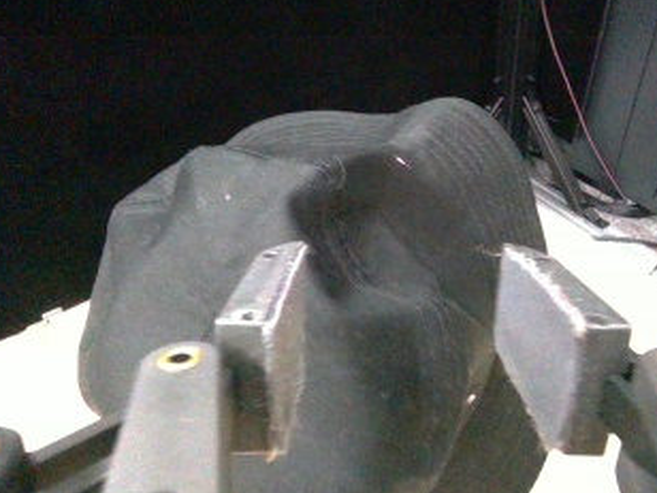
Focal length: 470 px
Can you tell how far the spot at (x=641, y=62) is from the camera, in inches? 43.3
Can you tell how far the spot at (x=530, y=152) is from the camera, in inches? 59.4
Can you tell how far the spot at (x=97, y=188) is from the camera, in inches? 38.5
